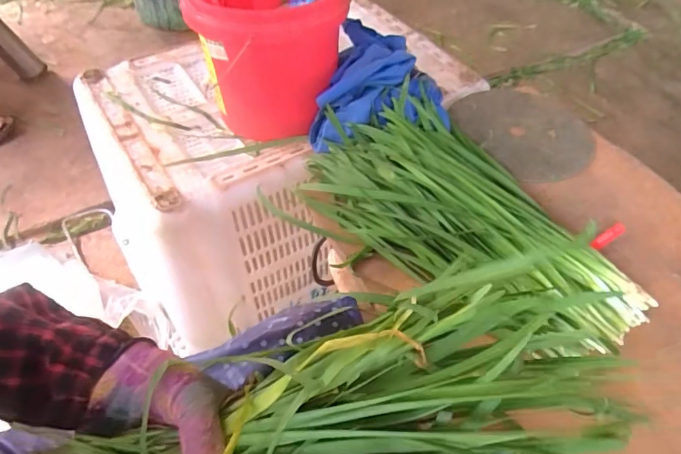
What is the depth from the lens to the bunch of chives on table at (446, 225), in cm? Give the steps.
Edges: (354, 128), (613, 352)
Actual size across the line of sight ≈ 39.4 cm
Size in the image = √((613 − 354)² + (352 − 128)²) = 342 px
Focal length ≈ 490 px
Depth = focal length × actual size / size in the image = 490 × 39.4 / 342 = 56.5 cm
